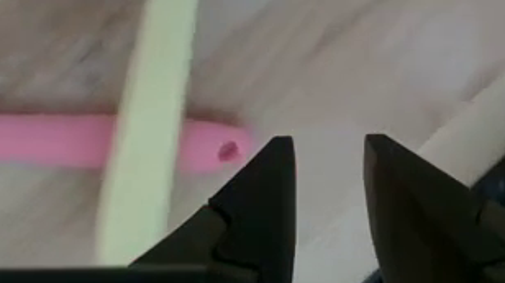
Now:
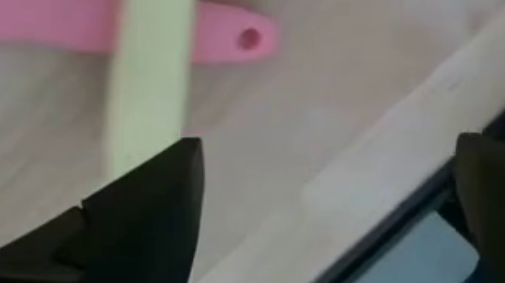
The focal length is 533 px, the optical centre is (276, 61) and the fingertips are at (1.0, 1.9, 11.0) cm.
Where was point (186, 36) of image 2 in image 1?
[173, 147]
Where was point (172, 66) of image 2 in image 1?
[160, 172]
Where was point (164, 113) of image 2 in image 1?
[150, 214]
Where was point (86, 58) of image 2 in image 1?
[79, 171]
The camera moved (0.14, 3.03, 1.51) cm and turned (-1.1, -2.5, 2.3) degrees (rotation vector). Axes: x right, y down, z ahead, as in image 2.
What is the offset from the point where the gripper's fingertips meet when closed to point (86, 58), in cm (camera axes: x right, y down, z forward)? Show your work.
In image 1: (79, 171)
Lens distortion: small
Without the rotation = (79, 171) rotated by (1.1, 2.5, -2.3) degrees = (110, 166)
Disparity in y = 166 − 58 = 108 px
Pixels from centre = 166 − 61 = 105 px
Depth = (focal length × move down − pixels from centre × move ahead) ÷ disparity = (533 × 3.03 − 105 × 1.51) ÷ 108 = (1614.99 − 158.55) ÷ 108 = 1456.44 ÷ 108 = 13.5 cm
Right of the camera = (x − centre x) × depth ÷ focal length = (86 − 276) × 13.5 ÷ 533 = -4.8 cm
Down from the camera = (y − centre y) × depth ÷ focal length = (58 − 61) × 13.5 ÷ 533 = -0.1 cm
From the fingertips = (right, down, depth) − fingertips = (-4.8, -0.1, 13.5) − (1.0, 1.9, 11.0) = (-5.8, -2.0, 2.5) cm
Between the fingers? no
